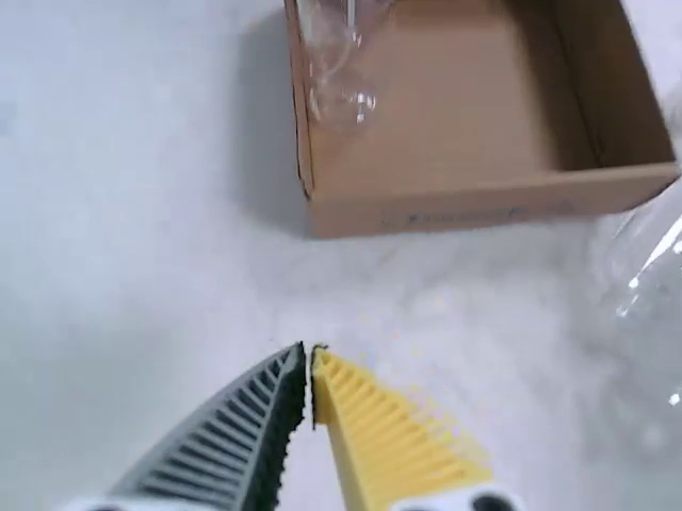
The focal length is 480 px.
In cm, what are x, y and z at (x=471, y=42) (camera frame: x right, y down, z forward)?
(8.6, -14.3, 32.1)

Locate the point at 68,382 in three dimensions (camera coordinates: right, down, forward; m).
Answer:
(-0.151, 0.069, 0.268)

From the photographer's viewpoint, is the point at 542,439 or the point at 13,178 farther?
the point at 13,178

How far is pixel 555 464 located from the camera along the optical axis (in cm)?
24.5

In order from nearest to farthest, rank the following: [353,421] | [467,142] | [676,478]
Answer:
[353,421]
[676,478]
[467,142]

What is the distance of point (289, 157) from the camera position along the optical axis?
29.4 centimetres

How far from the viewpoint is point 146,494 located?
7.9cm

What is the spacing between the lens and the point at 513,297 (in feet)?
0.869

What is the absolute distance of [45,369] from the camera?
27.0cm

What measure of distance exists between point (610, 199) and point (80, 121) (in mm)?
322

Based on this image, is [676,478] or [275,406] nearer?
[275,406]

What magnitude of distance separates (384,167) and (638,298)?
160 mm

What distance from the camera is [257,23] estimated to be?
32.2cm

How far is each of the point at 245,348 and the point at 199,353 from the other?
0.026 m

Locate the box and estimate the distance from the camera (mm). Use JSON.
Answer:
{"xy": [458, 208], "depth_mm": 250}

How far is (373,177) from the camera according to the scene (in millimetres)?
297

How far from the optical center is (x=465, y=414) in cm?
25.1

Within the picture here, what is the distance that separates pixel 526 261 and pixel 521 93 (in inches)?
4.58
